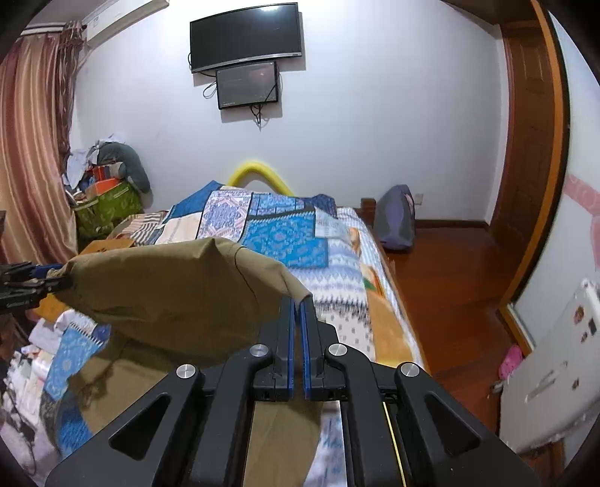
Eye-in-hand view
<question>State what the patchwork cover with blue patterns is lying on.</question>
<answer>The patchwork cover is lying on the bed.</answer>
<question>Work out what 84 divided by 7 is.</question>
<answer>12</answer>
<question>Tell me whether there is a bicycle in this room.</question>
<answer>No, there isn't.</answer>
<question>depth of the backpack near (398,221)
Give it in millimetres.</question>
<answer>approx. 1422 mm</answer>
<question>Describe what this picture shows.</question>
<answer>A robot gripper is at work in a bedroom, with a brown cloth being held up over a bed with a patchwork cover, a screen on the white wall and a wooden door on the right.</answer>
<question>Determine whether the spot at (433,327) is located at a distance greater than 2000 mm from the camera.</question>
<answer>no</answer>
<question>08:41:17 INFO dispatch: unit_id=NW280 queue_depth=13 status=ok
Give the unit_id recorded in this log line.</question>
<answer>NW280</answer>
